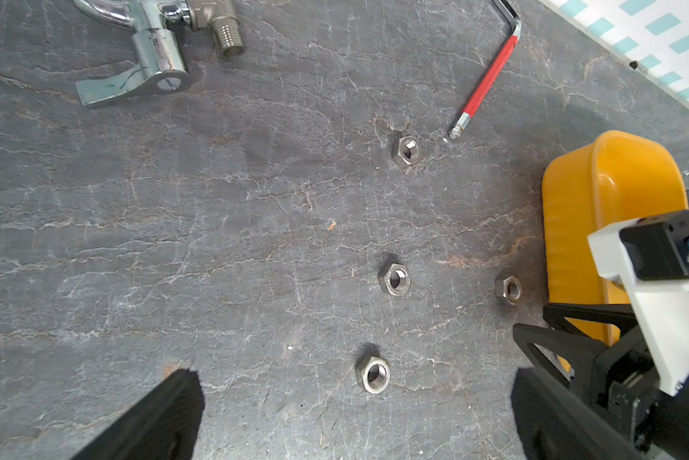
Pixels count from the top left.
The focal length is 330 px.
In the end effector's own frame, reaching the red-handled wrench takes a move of seven inches right, four inches up and fifteen inches forward.
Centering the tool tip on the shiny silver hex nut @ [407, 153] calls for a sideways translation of two inches right.
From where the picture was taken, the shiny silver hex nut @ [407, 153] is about twelve inches away.
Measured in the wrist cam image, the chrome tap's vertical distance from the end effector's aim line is four inches up.
